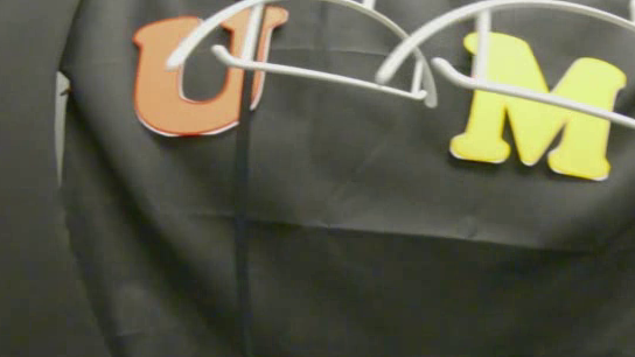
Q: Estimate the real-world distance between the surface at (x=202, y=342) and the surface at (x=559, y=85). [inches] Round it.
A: Close to 39 in.
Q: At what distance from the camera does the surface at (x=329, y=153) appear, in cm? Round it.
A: Roughly 64 cm from the viewpoint.
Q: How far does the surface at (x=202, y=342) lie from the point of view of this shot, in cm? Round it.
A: It's about 81 cm away.
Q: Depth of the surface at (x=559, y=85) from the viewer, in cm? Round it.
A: About 56 cm.
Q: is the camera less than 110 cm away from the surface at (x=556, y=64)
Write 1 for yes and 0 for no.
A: 1
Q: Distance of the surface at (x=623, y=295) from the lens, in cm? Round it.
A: I'd say 60 cm.
